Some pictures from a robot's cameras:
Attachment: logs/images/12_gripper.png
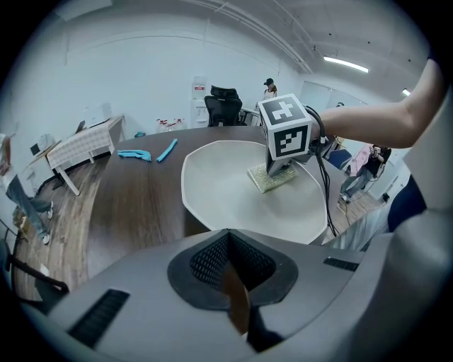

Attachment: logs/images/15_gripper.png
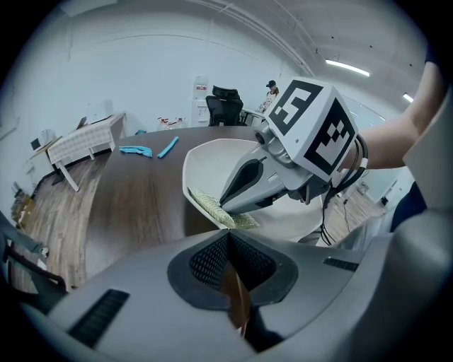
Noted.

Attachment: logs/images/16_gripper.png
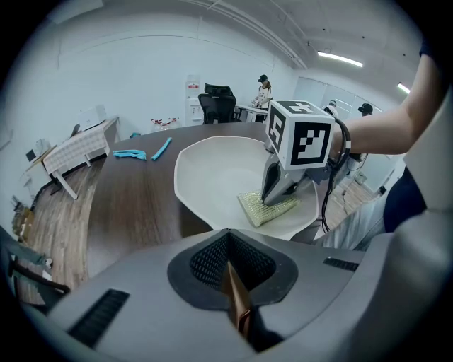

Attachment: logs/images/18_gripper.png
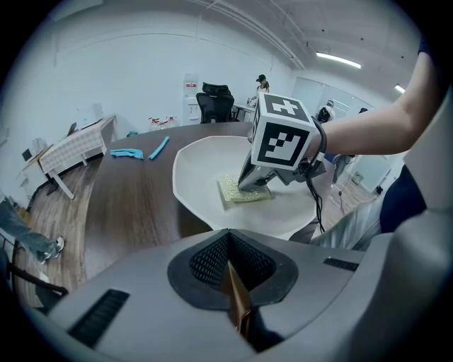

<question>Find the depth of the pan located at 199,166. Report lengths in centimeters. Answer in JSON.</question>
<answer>{"answer_cm": 27.6}</answer>
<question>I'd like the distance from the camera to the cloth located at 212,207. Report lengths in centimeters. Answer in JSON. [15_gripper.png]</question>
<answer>{"answer_cm": 15.3}</answer>
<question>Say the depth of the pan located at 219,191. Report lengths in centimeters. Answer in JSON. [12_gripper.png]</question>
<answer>{"answer_cm": 26.8}</answer>
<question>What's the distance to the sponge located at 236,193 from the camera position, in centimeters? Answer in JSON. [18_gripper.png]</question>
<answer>{"answer_cm": 25.3}</answer>
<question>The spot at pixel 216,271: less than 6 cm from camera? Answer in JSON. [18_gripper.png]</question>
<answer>{"answer": false}</answer>
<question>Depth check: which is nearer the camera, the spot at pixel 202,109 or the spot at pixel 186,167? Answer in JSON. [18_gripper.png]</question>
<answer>{"answer": "spot at pixel 186,167"}</answer>
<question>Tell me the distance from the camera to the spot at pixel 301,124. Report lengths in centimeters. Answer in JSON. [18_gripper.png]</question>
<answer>{"answer_cm": 9.0}</answer>
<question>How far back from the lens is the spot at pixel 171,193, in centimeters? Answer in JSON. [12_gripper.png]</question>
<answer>{"answer_cm": 25.2}</answer>
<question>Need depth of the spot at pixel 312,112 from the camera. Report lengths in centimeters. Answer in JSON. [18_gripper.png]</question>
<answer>{"answer_cm": 330.9}</answer>
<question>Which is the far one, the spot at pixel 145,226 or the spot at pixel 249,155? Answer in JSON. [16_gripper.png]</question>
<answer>{"answer": "spot at pixel 249,155"}</answer>
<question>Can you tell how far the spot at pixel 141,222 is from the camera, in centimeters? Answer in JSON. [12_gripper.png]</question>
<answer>{"answer_cm": 18.2}</answer>
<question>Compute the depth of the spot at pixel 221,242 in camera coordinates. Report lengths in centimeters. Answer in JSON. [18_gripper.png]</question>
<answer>{"answer_cm": 8.8}</answer>
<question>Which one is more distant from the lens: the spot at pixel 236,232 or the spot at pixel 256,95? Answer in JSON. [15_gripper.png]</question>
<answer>{"answer": "spot at pixel 256,95"}</answer>
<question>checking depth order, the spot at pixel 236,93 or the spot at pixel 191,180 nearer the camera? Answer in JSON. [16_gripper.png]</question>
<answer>{"answer": "spot at pixel 191,180"}</answer>
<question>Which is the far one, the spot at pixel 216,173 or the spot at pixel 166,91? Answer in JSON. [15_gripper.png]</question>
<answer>{"answer": "spot at pixel 166,91"}</answer>
